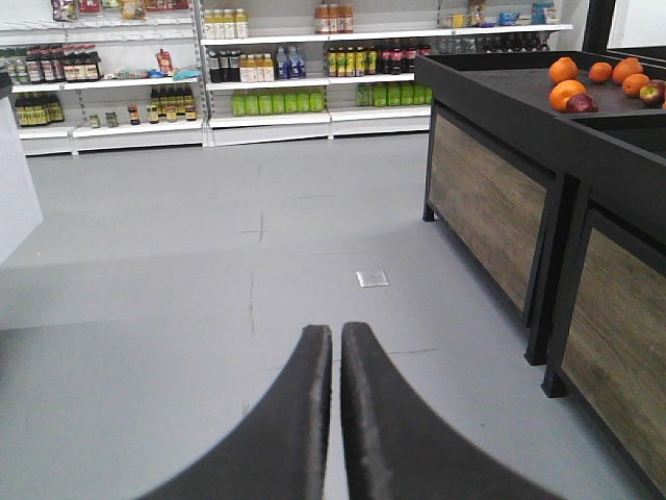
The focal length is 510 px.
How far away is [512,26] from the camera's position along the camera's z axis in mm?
3921

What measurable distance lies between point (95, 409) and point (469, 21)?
3733 millimetres

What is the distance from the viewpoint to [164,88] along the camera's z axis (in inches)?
156.79

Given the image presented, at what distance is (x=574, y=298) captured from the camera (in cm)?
124.5

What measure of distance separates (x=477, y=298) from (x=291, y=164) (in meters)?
1.897

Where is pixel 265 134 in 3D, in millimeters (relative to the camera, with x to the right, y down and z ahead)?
(-501, -752, 3923)

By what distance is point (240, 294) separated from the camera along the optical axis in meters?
1.974

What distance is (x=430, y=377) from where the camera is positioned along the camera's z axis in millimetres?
1516

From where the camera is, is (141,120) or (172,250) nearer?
(172,250)

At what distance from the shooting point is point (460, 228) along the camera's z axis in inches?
81.46

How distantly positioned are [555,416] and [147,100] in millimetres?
3665

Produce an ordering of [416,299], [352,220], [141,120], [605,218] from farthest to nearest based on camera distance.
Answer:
[141,120] > [352,220] > [416,299] > [605,218]

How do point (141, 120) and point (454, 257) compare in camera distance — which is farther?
point (141, 120)

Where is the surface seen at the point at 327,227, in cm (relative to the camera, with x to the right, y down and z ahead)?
(-2.2, -3.0, 251.3)

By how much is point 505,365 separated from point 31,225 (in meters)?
1.577

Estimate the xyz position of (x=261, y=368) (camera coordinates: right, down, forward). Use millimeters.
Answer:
(-215, 413, 1584)

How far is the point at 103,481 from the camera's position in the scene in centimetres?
123.6

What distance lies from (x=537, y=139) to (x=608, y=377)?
1.876 feet

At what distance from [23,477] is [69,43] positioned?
3.475 meters

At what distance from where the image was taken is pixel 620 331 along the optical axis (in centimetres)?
108.4

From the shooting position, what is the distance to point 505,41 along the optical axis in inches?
158.43

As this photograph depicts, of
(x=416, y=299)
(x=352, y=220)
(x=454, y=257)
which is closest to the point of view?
(x=416, y=299)

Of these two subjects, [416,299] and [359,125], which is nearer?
[416,299]
